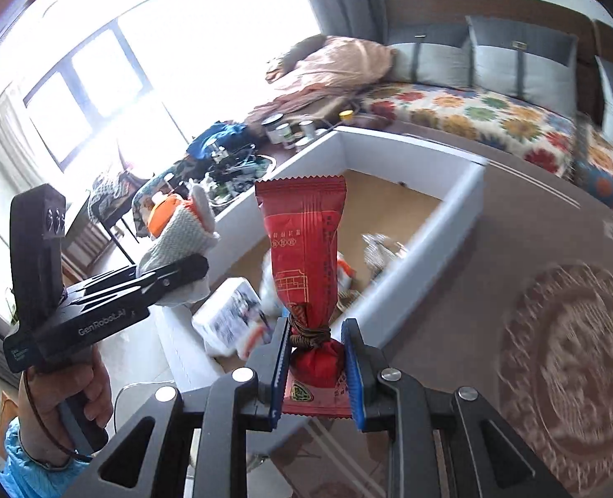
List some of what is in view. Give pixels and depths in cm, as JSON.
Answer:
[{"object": "red snack packet", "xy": [302, 246], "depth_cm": 10.5}]

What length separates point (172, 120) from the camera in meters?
2.351

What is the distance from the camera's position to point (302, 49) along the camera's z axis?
1.151m

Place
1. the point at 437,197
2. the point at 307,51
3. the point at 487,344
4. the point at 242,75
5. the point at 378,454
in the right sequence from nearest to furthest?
the point at 378,454
the point at 487,344
the point at 437,197
the point at 307,51
the point at 242,75

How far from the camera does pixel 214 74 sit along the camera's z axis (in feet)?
7.765

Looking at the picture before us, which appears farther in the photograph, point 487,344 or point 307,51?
point 307,51

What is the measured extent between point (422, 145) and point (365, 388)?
38.7 cm

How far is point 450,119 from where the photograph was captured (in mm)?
730

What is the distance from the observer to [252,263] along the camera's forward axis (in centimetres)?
45.6

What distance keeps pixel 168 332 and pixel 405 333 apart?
299 mm

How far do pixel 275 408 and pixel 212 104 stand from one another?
10.631 feet

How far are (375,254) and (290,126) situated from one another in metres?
0.776

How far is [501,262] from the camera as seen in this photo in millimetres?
286

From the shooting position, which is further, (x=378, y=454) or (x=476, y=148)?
(x=476, y=148)

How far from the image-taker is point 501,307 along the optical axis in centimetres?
24.9

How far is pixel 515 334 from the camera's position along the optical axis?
0.220 meters

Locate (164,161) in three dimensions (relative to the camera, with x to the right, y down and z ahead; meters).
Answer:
(-1.652, -1.029, 2.528)

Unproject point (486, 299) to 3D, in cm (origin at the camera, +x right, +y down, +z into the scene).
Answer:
(23.1, 6.3, 26.5)
